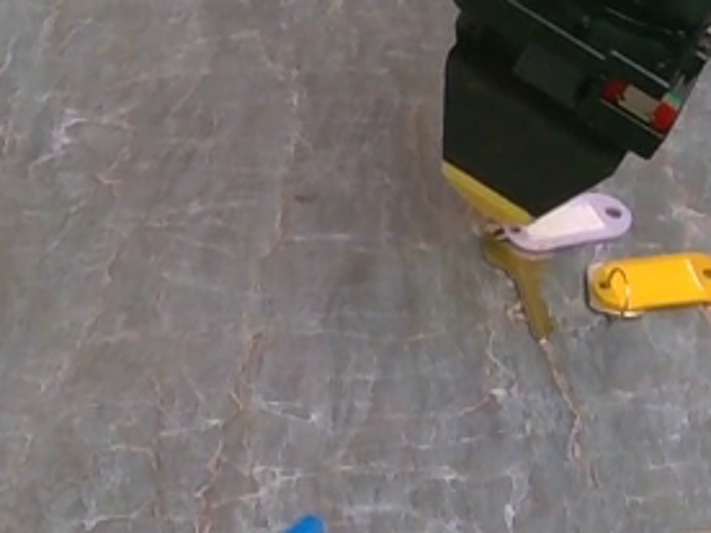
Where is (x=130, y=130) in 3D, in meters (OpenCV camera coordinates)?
(-0.089, -0.053, 0.409)

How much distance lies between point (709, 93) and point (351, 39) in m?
0.151

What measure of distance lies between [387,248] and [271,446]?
0.092 m

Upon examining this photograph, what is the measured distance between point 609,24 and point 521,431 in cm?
12.3

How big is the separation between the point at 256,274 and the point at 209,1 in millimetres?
166

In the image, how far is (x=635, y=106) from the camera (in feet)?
0.897

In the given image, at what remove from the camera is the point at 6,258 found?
361mm

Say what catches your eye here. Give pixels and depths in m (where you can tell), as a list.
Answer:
- flat yellow key (660, 284): 0.352 m
- small plastic-headed white-lilac key (578, 222)

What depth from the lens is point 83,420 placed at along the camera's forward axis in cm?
31.5

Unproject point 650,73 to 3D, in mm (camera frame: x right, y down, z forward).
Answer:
(75, -49, 267)

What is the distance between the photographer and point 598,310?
0.349 meters

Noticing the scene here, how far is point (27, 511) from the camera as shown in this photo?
0.293 meters

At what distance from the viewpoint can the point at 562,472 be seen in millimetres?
305

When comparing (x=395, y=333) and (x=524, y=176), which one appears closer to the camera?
(x=524, y=176)

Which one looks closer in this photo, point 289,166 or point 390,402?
point 390,402

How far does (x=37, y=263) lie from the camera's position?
35.9 centimetres

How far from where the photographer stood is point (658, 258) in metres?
0.358

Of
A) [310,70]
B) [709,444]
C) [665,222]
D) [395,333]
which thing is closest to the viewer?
[709,444]
